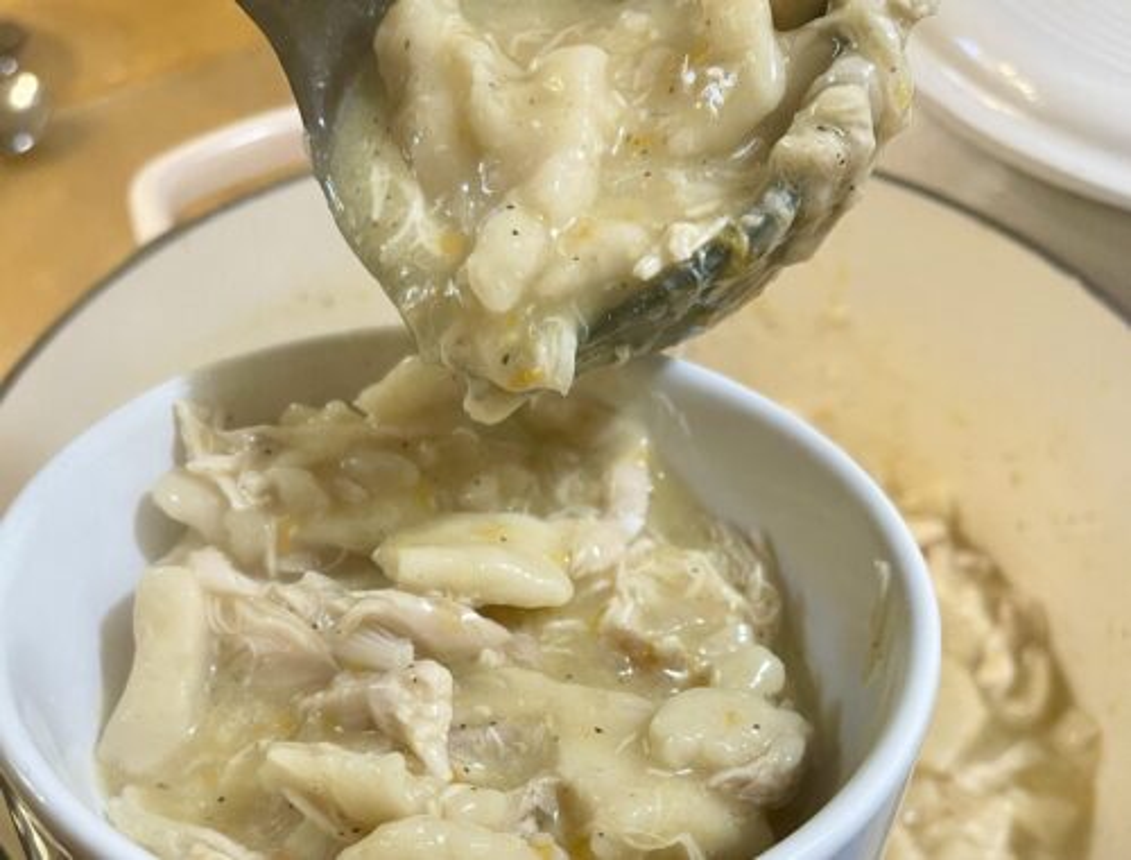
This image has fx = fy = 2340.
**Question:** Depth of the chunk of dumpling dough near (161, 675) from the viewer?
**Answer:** The depth is 31.9 cm.

